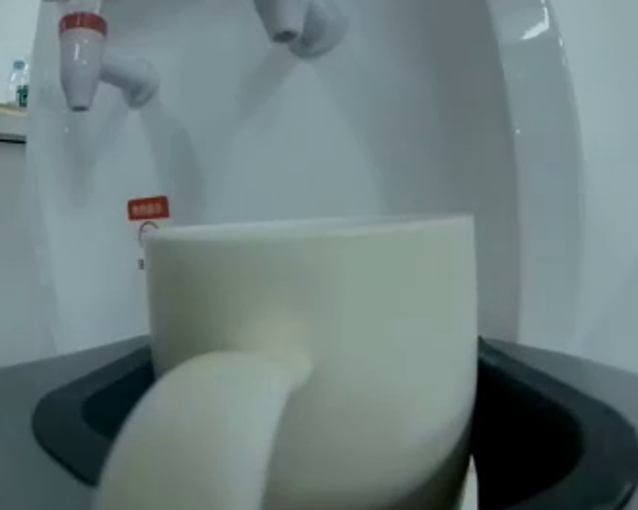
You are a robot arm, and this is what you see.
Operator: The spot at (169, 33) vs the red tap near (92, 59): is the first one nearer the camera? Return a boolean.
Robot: false
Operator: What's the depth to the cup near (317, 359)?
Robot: 3.3 in
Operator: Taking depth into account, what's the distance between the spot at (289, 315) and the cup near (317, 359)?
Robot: 0.6 in
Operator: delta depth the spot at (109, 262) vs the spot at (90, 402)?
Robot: 3.9 in
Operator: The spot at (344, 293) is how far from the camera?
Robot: 3.2 in
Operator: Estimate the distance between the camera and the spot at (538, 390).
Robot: 3.0 in
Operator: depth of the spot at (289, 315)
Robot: 3.2 in
